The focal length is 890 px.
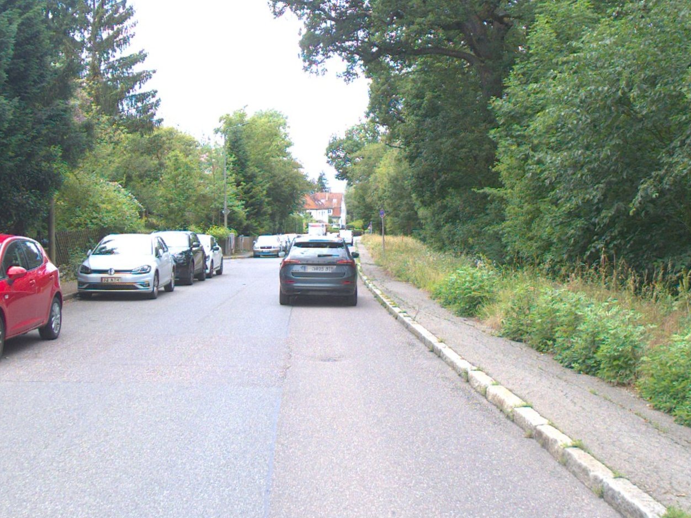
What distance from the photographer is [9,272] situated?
10.4m

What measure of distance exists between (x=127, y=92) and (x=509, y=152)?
104ft

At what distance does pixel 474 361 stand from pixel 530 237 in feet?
47.3

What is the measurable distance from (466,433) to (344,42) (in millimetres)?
29094

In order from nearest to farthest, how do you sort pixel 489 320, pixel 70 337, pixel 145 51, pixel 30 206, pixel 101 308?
1. pixel 70 337
2. pixel 489 320
3. pixel 101 308
4. pixel 30 206
5. pixel 145 51

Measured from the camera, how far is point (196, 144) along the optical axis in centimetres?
6027

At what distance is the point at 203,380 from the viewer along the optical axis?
9.18 meters

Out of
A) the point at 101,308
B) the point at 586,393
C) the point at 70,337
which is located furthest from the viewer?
the point at 101,308

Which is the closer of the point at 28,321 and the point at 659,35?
the point at 28,321

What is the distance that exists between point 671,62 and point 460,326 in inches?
206

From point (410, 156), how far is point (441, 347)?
29.9 metres

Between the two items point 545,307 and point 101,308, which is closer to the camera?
point 545,307

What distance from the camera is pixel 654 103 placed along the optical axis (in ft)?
45.6

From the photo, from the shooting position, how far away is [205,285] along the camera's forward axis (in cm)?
2543

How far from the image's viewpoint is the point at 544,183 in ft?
72.4

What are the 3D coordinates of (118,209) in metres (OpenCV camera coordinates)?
(-7.56, -1.57, 29.37)

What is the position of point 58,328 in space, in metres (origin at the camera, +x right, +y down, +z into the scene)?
(-4.07, 0.94, 12.51)

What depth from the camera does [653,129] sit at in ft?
56.0

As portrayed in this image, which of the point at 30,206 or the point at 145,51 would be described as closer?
the point at 30,206

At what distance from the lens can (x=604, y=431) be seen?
6.59 metres

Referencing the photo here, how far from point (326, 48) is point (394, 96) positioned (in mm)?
15671

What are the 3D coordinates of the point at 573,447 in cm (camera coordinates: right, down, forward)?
(158, 124, 628)

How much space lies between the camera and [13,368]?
32.0 feet
